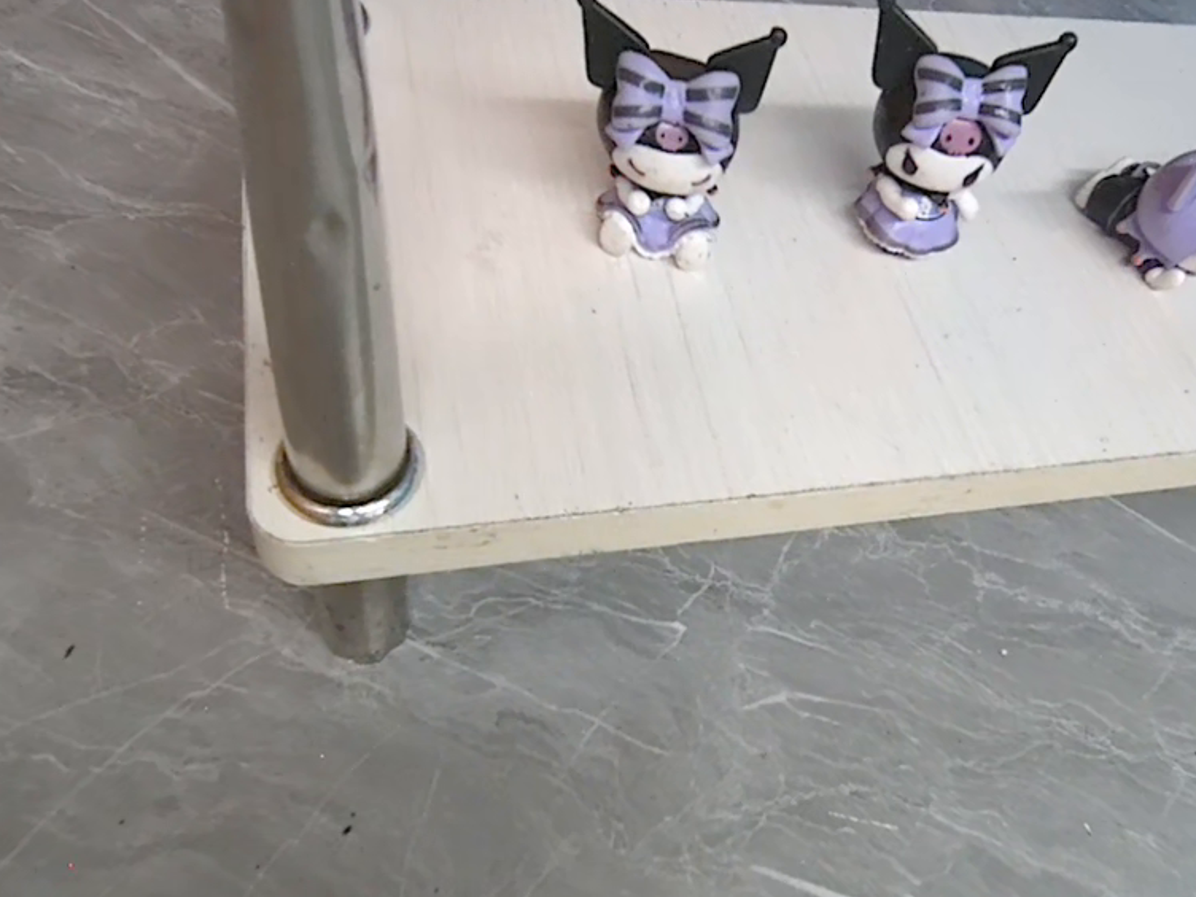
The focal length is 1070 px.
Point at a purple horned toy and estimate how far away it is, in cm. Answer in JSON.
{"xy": [675, 102], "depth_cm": 25.8}
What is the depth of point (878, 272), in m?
0.310
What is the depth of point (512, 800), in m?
0.268
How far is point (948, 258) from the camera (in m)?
0.321
